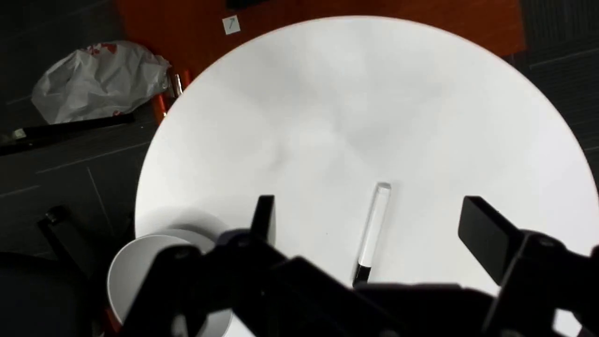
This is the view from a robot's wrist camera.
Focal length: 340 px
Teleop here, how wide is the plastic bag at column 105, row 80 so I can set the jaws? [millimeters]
My estimate is 228 millimeters.
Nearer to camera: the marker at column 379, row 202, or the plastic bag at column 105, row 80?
Closer: the marker
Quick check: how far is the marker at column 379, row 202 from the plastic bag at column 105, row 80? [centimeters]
Approximately 96.2 centimeters.
